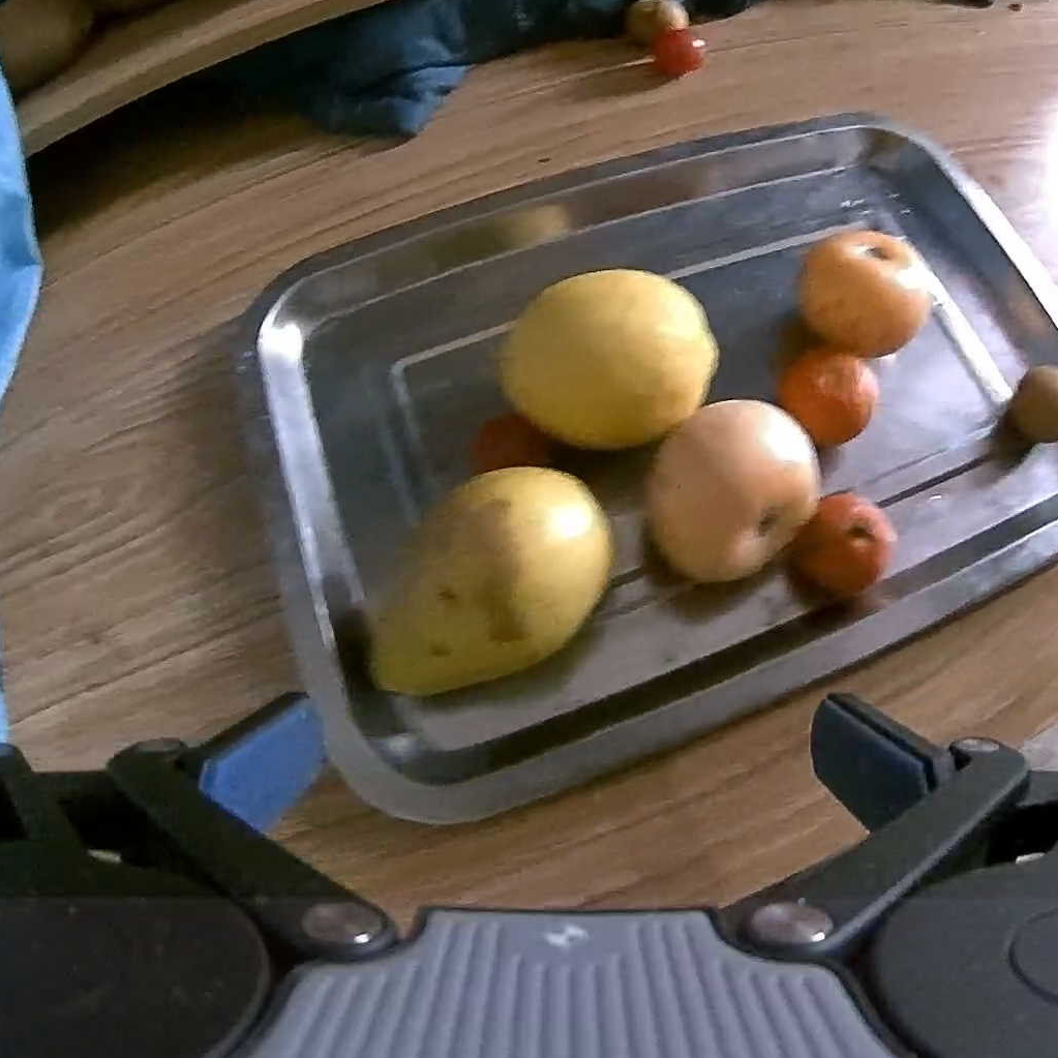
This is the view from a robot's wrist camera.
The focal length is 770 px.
I'd like to know the distance between the yellow pear at [506, 570] and the orange-yellow apple at [735, 476].
A. 2.6 inches
B. 1.4 inches

A

Before the grasp: does the orange-yellow apple at [735, 476] fit within a 0.9 inches grip aperture?
A. No
B. Yes

A

For my lab report, what is the width of the yellow pear at [506, 570]?
A. 1.9 inches
B. 1.1 inches

A

In this image, which is closer: the orange-yellow apple at [735, 476] or the steel tray at [367, 364]?
A. the orange-yellow apple
B. the steel tray

A

ok so the yellow pear at [506, 570] and the small red cherry tomato at [677, 52], which one is further away from the camera in this shot
A. the yellow pear
B. the small red cherry tomato

B

